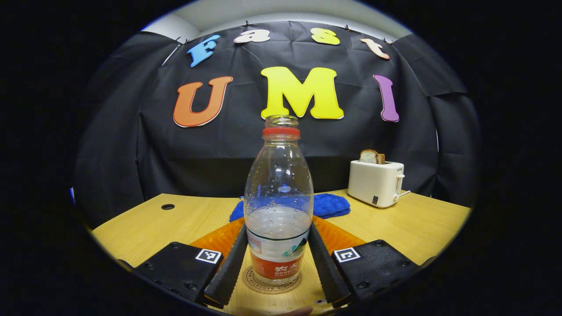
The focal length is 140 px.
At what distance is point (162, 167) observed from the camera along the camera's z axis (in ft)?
1.600

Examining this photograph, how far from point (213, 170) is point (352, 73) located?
0.809 m

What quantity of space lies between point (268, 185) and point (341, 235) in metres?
0.075

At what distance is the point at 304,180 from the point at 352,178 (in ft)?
1.429

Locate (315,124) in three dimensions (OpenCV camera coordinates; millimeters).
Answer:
(136, -155, 500)

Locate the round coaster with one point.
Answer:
(271, 284)

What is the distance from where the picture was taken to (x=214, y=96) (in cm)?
49.7

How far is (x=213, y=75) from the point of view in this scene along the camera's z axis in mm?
502

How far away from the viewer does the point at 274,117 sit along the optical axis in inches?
3.80

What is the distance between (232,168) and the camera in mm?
491

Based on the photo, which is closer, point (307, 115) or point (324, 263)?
point (324, 263)

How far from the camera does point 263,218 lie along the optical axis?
0.298 feet

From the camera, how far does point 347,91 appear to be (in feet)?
1.637

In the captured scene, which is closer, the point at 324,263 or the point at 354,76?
the point at 324,263

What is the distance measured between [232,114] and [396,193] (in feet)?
2.137

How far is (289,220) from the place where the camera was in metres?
0.091

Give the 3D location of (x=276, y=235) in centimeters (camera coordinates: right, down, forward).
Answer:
(-0.3, 6.1, 8.8)
